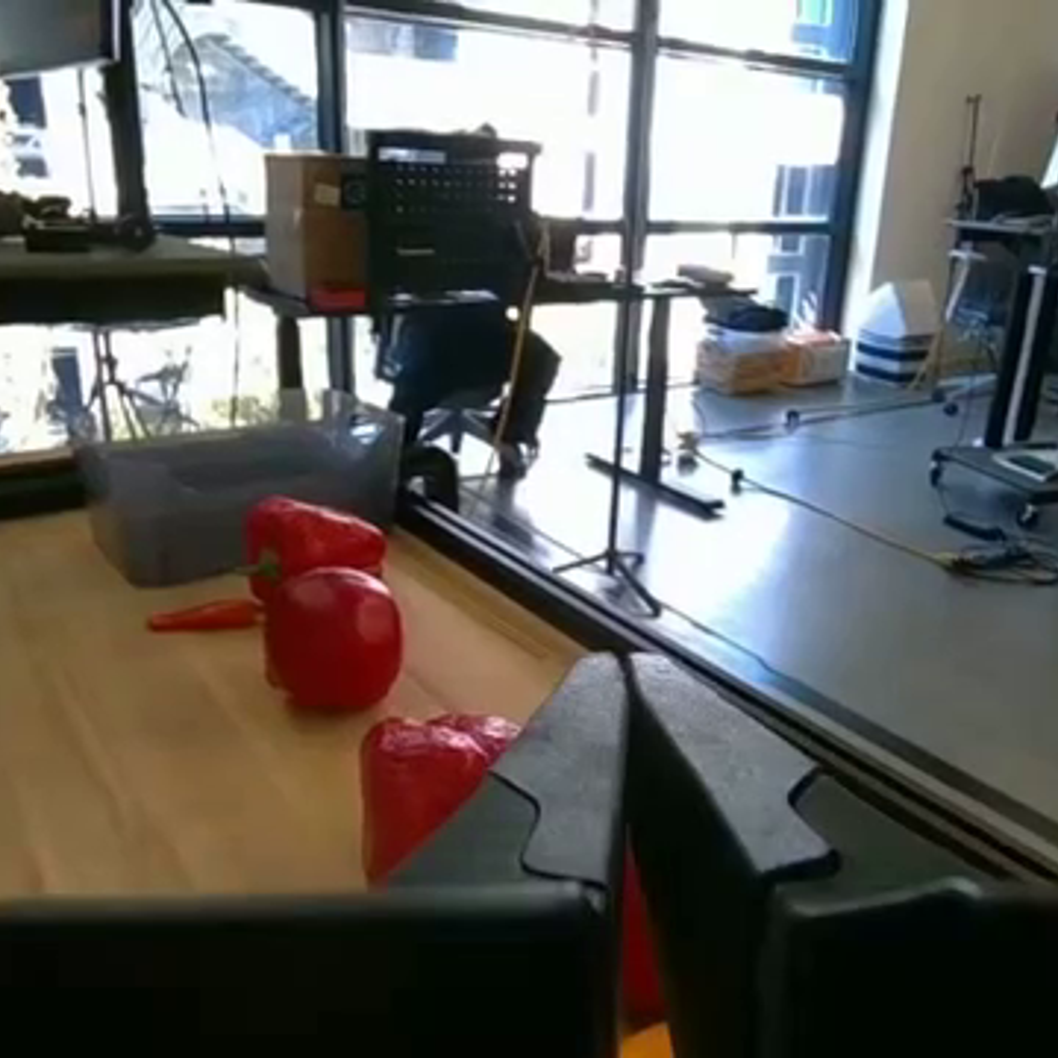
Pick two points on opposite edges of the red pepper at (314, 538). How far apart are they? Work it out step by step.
Physical size ≈ 7.2 cm
Edges: (247, 552), (374, 526)
Apparent size = √((374 - 247)² + (552 - 526)²) = 130 px
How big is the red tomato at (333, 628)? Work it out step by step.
Physical size ≈ 6.5 cm
Edges: (333, 568), (333, 709)
Apparent size = 709 - 568 = 141 px
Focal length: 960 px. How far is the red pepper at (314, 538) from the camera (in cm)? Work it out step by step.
Distance = focal length × physical size / apparent size = 960 × 7.2 / 130 = 53.2 cm
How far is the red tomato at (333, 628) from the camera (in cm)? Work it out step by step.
Distance = focal length × physical size / apparent size = 960 × 6.5 / 141 = 44.3 cm
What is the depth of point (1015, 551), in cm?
305.5
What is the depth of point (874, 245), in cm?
486.0
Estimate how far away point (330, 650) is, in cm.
43.1
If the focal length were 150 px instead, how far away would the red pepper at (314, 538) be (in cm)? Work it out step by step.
Distance = focal length × physical size / apparent size = 150 × 7.2 / 130 = 8.3 cm
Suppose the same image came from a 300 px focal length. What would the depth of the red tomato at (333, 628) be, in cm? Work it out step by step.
Distance = focal length × physical size / apparent size = 300 × 6.5 / 141 = 13.8 cm
